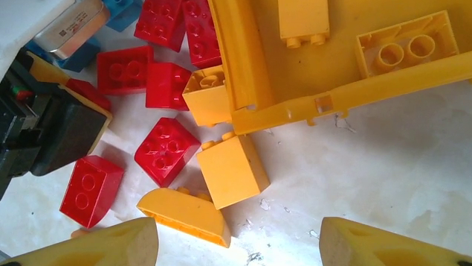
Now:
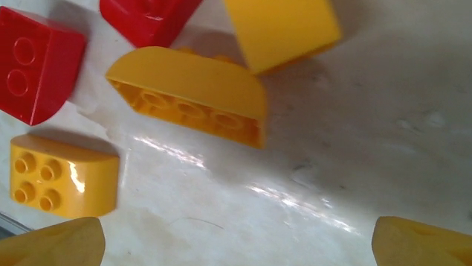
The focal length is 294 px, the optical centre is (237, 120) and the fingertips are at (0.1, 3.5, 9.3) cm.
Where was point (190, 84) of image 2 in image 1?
[182, 214]
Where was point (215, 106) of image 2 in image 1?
[196, 227]
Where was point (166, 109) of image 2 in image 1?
[170, 222]
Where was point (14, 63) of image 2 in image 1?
[81, 189]
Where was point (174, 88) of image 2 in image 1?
[174, 215]
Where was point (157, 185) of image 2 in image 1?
out of view
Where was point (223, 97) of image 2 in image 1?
[200, 222]
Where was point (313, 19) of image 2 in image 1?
[246, 183]
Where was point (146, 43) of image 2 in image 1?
[160, 181]
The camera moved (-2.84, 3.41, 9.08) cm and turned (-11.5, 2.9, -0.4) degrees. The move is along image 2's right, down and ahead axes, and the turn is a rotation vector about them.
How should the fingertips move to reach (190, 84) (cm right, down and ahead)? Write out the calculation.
Match in image 1: (182, 214)
Lens distortion: small
Corrected for the turn = (182, 214) rotated by (11.5, -2.9, 0.4) degrees = (169, 152)
Parallax in y = 152 - 84 = 68 px
Pixels from centre = 152 - 120 = 32 px
Depth = (focal length * move down - pixels from centre * move ahead) / parallax = (294 * 3.41 - 32 * 9.08) / 68 = (1002.54 - 290.56) / 68 = 711.98 / 68 = 10.5 cm
Right of the camera = (x - centre x) * depth / focal length = (190 - 237) * 10.5 / 294 = -1.7 cm
Down from the camera = (y - centre y) * depth / focal length = (84 - 120) * 10.5 / 294 = -1.3 cm
Offset = (right, down, depth) - fingertips = (-1.7, -1.3, 10.5) - (0.1, 3.5, 9.3) = (-1.8, -4.8, 1.2) cm
Is that point where the fingertips would close? no
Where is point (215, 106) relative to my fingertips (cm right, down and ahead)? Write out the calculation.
Match in image 1: (196, 227)
Lens distortion: small
Corrected for the turn = (196, 227) rotated by (11.5, -2.9, 0.4) degrees = (183, 164)
Parallax in y = 164 - 106 = 58 px
Pixels from centre = 164 - 120 = 44 px
Depth = (focal length * move down - pixels from centre * move ahead) / parallax = (294 * 3.41 - 44 * 9.08) / 58 = (1002.54 - 399.52) / 58 = 603.02 / 58 = 10.4 cm
Right of the camera = (x - centre x) * depth / focal length = (215 - 237) * 10.4 / 294 = -0.8 cm
Down from the camera = (y - centre y) * depth / focal length = (106 - 120) * 10.4 / 294 = -0.5 cm
Offset = (right, down, depth) - fingertips = (-0.8, -0.5, 10.4) - (0.1, 3.5, 9.3) = (-0.9, -4.0, 1.1) cm
Is that point where the fingertips would close? no
